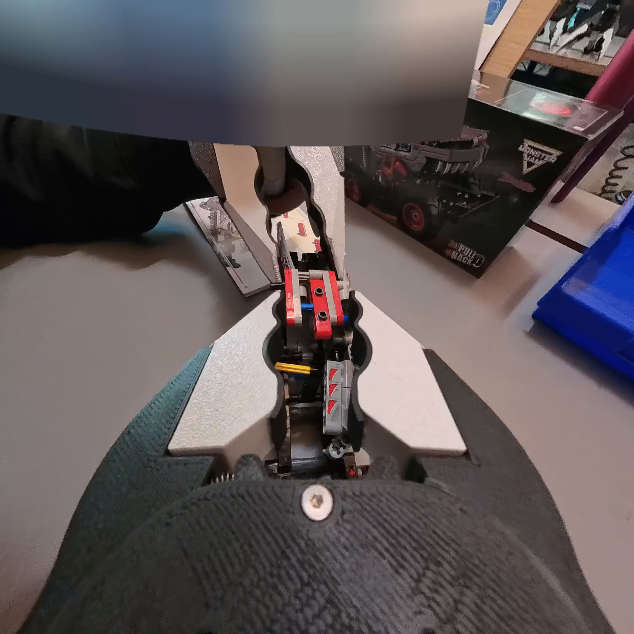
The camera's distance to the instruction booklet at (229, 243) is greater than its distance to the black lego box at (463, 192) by 44 millimetres.
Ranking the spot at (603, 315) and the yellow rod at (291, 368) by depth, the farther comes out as the spot at (603, 315).
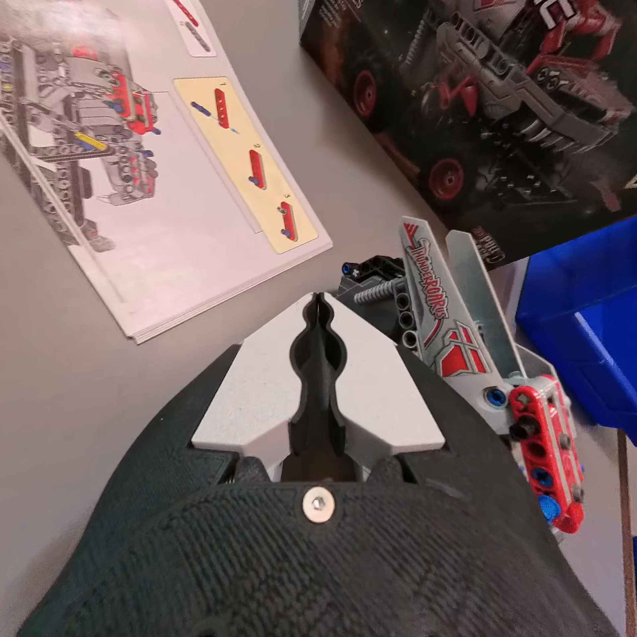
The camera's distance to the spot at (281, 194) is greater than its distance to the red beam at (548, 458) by 89 millimetres.
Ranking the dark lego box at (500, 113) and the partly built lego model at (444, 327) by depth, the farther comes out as the dark lego box.
